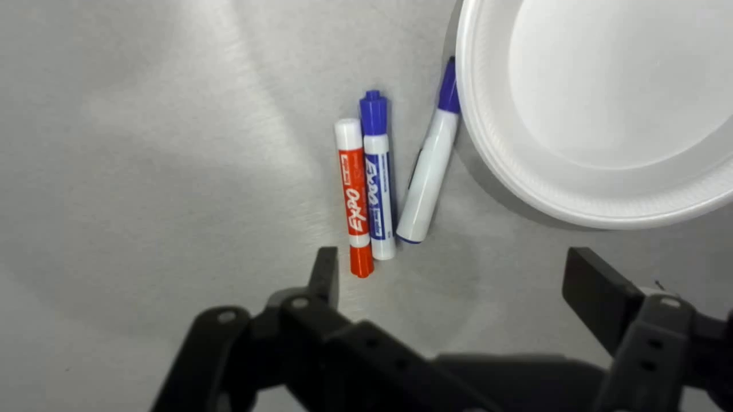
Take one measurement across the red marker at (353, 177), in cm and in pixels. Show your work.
True span: about 12.2 cm
Endpoints: (346, 118), (365, 277)
Apparent span = sqrt((365 - 346)^2 + (277 - 118)^2) = 160 px
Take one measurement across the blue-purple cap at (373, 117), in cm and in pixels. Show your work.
True span: about 2.9 cm
Endpoints: (373, 90), (373, 135)
Apparent span = 135 - 90 = 45 px
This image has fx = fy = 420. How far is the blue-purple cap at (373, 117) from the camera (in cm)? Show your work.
Distance from the camera = focal length * true span / apparent span = 420 * 2.9 / 45 = 27.1 cm
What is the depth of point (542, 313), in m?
0.343
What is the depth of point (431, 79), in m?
0.279
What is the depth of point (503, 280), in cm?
33.4
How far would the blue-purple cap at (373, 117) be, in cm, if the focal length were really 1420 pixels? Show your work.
Distance from the camera = focal length * true span / apparent span = 1420 * 2.9 / 45 = 91.5 cm
